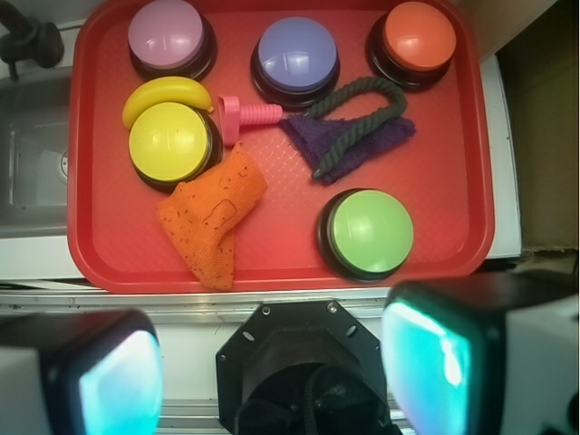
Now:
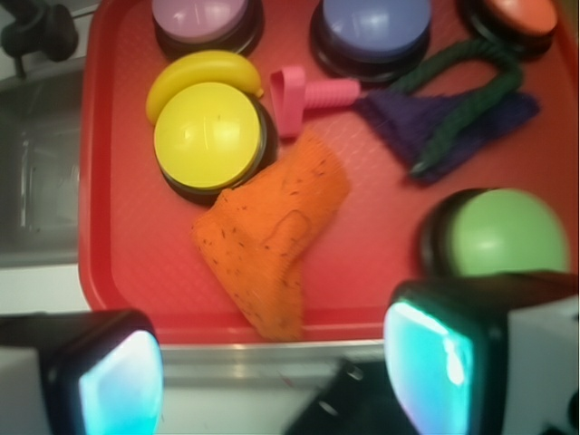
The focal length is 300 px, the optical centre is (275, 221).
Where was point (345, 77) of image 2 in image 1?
[272, 103]
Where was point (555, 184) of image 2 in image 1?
[423, 187]
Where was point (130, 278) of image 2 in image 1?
[108, 245]
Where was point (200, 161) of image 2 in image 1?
[163, 161]
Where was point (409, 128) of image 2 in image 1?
[315, 143]
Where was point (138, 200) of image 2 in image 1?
[114, 186]
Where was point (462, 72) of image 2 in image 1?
[360, 102]
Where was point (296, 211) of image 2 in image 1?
[226, 200]
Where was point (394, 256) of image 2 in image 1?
[301, 234]
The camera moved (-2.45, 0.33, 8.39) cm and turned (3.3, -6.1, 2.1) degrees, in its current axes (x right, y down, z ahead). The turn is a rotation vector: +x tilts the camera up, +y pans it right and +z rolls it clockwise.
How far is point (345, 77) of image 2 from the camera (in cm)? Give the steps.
In image 1: (272, 103)
Lens distortion: small
Corrected for the turn = (272, 103) rotated by (-3.3, 6.1, -2.1) degrees = (300, 122)
Shift in x = 300 - 345 = -45 px
Pixels from centre = 300 - 275 = 25 px
Depth = (focal length * move right - pixels from centre * move ahead) / shift = (300 * (-2.45) - 25 * 8.39) / (-45) = (-735 - 209.75) / (-45) = -944.75 / (-45) = 21.0 cm
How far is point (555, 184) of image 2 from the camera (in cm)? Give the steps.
In image 1: (423, 187)
Lens distortion: too large to triangulate
Estimated depth ≈ 20.0 cm
